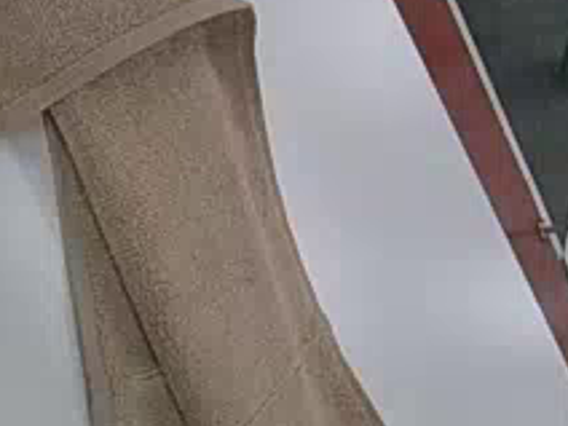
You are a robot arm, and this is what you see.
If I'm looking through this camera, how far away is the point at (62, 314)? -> 23.4 cm
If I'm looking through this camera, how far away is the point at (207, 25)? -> 29.3 cm
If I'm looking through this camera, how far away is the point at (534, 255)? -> 328.1 cm
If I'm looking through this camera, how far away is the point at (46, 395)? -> 22.3 cm
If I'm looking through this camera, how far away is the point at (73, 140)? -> 23.7 cm
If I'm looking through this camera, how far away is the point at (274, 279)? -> 31.1 cm
